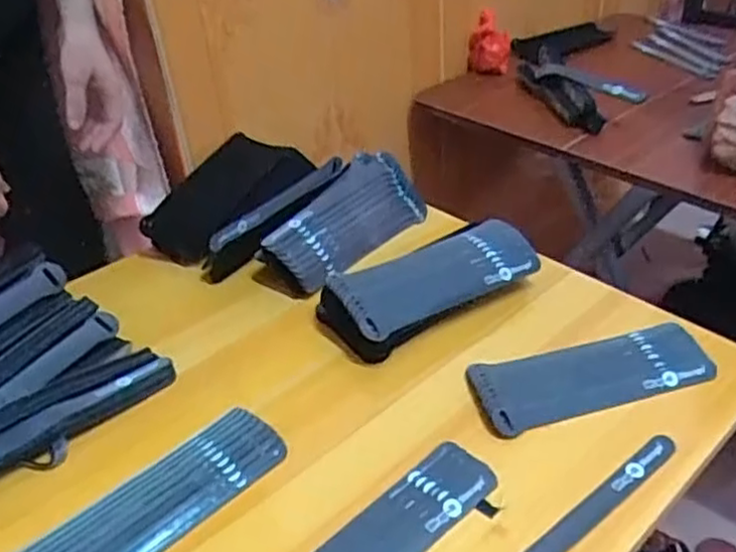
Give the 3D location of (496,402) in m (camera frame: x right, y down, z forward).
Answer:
(0.103, 0.101, 0.560)

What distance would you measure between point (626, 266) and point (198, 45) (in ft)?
4.167

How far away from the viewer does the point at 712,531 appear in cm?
96.2

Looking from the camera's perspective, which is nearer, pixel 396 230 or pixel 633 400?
pixel 633 400

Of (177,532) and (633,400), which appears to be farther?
(633,400)

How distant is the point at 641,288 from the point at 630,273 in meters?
0.075

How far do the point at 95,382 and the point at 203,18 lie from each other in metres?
0.423

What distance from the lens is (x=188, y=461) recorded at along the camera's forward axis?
532 mm

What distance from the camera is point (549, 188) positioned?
3.342ft

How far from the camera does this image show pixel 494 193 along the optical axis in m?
1.112

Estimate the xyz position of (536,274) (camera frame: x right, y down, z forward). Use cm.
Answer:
(16.5, -0.2, 68.5)

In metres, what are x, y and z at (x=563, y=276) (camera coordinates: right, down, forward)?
(0.195, 0.000, 0.694)

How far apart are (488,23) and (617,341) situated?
2.152ft

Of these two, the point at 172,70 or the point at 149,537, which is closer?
the point at 149,537

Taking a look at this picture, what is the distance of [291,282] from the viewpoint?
2.320 feet

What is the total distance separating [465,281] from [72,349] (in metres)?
0.346

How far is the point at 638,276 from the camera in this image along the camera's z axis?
176.6 centimetres

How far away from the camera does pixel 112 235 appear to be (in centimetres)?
98.3

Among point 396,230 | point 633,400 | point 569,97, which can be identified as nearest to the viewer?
point 633,400

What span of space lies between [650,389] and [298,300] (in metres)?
0.338

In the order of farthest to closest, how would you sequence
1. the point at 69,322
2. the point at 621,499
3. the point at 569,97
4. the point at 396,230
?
1. the point at 569,97
2. the point at 396,230
3. the point at 69,322
4. the point at 621,499

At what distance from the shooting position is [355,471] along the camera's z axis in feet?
1.739

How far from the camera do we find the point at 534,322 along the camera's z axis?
662 millimetres
